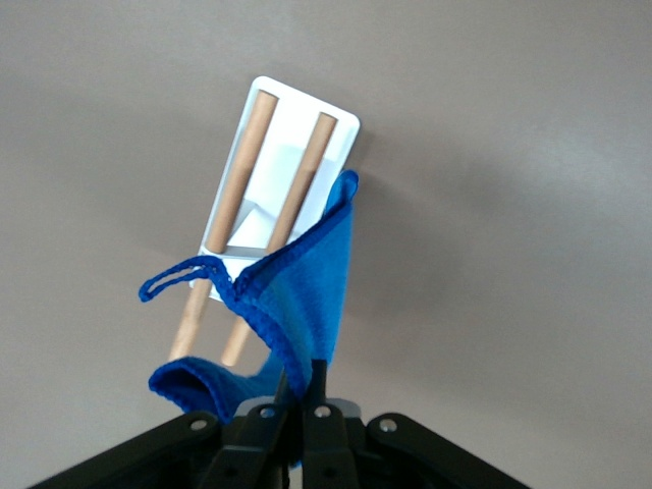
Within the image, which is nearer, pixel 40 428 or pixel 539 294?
pixel 539 294

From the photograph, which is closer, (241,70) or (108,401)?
(241,70)

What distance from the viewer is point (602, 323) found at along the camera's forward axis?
17.96 inches

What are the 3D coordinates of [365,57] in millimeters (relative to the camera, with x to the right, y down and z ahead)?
(33, -176, 361)

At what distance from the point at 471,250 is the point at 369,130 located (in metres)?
0.169

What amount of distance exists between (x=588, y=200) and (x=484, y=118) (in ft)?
0.467

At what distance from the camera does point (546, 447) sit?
52.8 centimetres

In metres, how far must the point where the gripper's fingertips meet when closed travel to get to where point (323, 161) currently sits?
0.269

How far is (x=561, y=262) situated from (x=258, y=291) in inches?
16.17

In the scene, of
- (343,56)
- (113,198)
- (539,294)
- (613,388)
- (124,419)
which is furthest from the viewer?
(124,419)

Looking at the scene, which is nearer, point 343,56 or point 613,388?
point 343,56

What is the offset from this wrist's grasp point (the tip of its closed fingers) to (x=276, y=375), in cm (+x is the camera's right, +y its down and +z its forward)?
(-1.2, -0.9, 0.1)

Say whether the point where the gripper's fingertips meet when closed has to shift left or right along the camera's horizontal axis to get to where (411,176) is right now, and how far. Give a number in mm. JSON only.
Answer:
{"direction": "right", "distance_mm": 93}

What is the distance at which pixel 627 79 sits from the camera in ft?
1.189

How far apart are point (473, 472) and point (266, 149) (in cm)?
34.5

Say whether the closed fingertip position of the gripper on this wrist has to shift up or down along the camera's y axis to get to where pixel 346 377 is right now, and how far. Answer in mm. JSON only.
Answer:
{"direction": "down", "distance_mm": 98}

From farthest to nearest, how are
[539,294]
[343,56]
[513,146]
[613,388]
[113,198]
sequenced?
[613,388] → [539,294] → [113,198] → [513,146] → [343,56]

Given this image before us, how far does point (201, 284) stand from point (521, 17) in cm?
35.7

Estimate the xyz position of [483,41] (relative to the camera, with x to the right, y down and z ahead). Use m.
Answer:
(0.139, -0.188, 0.354)

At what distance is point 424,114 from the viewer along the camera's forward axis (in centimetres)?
37.8

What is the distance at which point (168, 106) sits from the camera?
381 millimetres

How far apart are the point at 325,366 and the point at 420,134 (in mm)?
293

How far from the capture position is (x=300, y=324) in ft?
0.467

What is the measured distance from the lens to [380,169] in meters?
0.398

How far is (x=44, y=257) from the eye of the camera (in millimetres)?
443

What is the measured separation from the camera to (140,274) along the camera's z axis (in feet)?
1.469

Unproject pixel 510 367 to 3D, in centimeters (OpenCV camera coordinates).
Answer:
(22.3, 14.5, 48.1)
